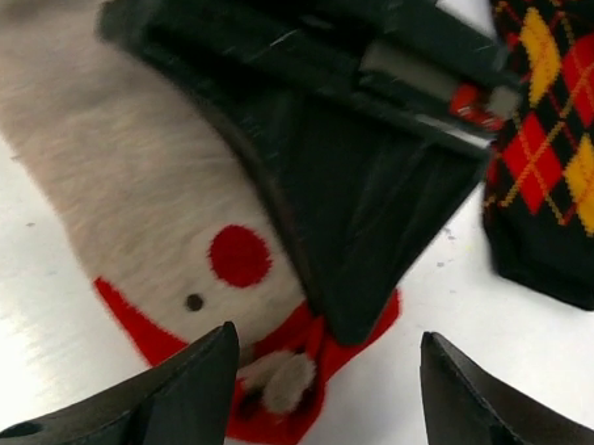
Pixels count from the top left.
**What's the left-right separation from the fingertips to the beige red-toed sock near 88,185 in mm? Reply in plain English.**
I'd say 81 millimetres to the left.

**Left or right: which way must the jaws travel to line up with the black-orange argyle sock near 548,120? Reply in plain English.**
Easy: right.

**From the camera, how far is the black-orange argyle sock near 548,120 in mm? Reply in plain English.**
Close to 268 millimetres.

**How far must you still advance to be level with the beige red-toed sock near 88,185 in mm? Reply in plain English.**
Close to 49 millimetres.

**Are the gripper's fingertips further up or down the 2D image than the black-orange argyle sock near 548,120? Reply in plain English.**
In the 2D image, the gripper's fingertips appear further down.

